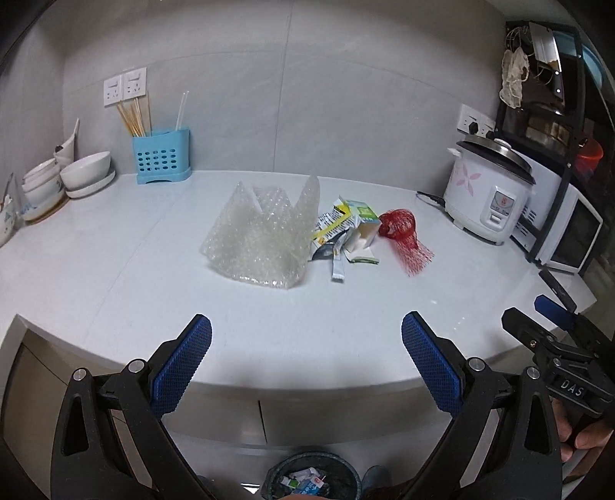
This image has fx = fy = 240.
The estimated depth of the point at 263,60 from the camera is 42 centimetres.
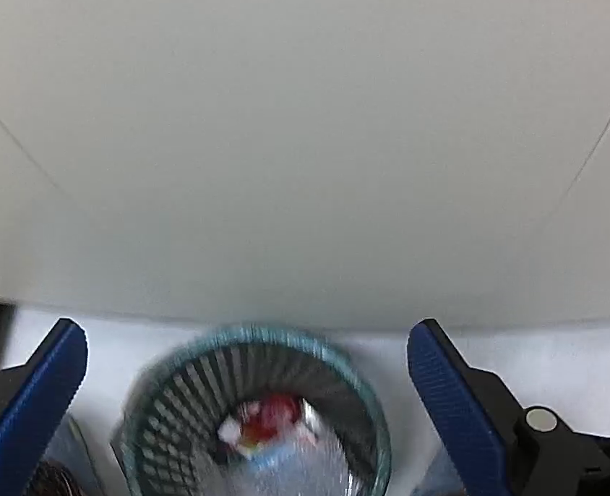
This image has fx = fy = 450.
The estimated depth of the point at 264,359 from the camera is 53 centimetres.
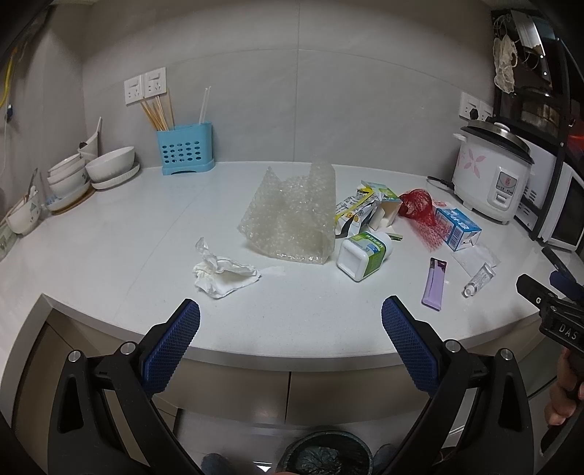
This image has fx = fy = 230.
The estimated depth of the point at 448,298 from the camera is 23 centimetres.
